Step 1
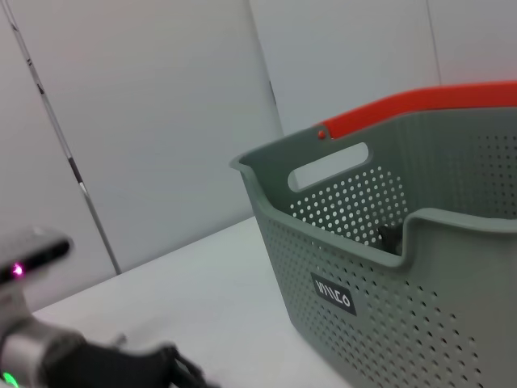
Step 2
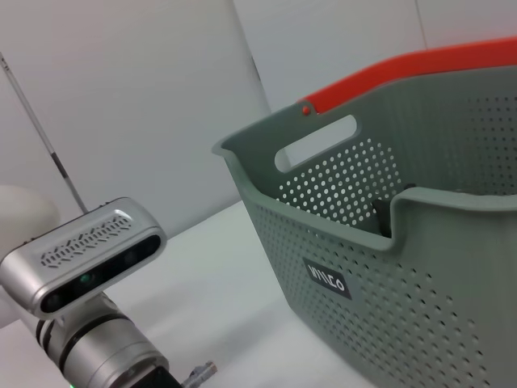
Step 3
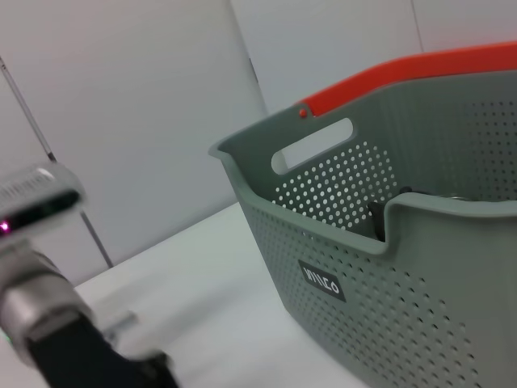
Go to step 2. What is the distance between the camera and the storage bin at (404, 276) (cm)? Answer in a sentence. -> The storage bin at (404, 276) is at a depth of 27.3 cm.
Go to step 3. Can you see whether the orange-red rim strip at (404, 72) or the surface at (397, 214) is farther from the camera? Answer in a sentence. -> Between the orange-red rim strip at (404, 72) and the surface at (397, 214), the greater distance from the camera belongs to the orange-red rim strip at (404, 72).
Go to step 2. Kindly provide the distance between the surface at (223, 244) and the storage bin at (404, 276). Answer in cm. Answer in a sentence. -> The straight-line distance between the surface at (223, 244) and the storage bin at (404, 276) is 51.2 cm.
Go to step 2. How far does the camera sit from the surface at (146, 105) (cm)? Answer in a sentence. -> From where the picture was taken, the surface at (146, 105) is about 82.1 cm away.
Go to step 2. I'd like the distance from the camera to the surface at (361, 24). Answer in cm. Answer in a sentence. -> In camera coordinates, the surface at (361, 24) has a depth of 61.7 cm.
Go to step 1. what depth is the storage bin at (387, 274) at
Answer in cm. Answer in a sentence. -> From the lens, the storage bin at (387, 274) is about 30.1 cm away.
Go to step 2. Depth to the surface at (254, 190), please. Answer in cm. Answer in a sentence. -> From the look of it, the surface at (254, 190) is 41.9 cm from the camera.
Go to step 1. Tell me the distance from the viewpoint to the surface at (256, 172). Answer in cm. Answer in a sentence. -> Seen from the camera, the surface at (256, 172) lies at a depth of 52.0 cm.
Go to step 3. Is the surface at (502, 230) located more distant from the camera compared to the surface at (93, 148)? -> no
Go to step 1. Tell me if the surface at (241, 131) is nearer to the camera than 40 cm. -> no
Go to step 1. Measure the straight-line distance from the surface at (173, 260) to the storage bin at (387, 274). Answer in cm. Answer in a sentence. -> The direct distance between the surface at (173, 260) and the storage bin at (387, 274) works out to 59.0 cm.
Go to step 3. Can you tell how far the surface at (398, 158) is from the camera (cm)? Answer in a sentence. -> The surface at (398, 158) sits 57.9 cm from the camera.
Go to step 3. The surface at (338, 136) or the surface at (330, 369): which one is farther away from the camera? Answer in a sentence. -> Measured from the camera, the farther of the surface at (338, 136) and the surface at (330, 369) is the surface at (338, 136).
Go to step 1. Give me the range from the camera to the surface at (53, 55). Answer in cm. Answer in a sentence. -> From the look of it, the surface at (53, 55) is 76.0 cm from the camera.
